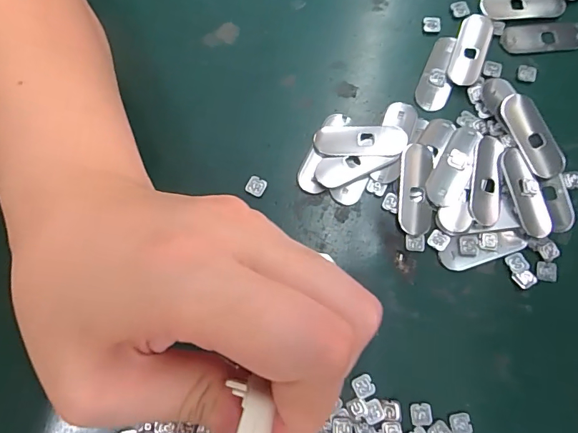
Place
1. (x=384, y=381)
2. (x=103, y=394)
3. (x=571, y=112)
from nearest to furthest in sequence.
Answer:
(x=103, y=394) → (x=384, y=381) → (x=571, y=112)

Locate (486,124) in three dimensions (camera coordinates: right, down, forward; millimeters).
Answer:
(114, -53, 240)

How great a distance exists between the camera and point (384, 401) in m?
0.209

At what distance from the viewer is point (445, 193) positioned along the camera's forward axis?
0.751 feet

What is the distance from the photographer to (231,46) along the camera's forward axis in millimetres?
255

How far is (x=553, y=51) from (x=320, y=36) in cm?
14.1

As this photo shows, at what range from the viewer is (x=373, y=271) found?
22.8 cm

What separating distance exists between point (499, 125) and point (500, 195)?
4.1 cm

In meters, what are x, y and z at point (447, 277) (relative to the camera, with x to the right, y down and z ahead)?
(0.085, 0.033, 0.225)

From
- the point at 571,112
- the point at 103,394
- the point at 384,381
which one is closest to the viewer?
the point at 103,394

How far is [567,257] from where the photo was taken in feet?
0.741

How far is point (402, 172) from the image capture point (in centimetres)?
23.2

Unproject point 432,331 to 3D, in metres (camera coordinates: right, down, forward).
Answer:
(0.075, 0.060, 0.219)

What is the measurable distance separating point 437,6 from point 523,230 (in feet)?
0.480

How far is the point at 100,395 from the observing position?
10.7 cm

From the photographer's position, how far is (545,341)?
0.218m

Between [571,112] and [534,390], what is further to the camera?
[571,112]

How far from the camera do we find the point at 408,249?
22.8cm

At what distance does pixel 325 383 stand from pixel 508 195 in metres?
0.188

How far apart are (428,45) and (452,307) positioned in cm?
15.7

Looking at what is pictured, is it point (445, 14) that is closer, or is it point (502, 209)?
point (502, 209)

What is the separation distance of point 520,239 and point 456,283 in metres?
0.043

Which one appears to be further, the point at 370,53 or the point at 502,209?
the point at 370,53
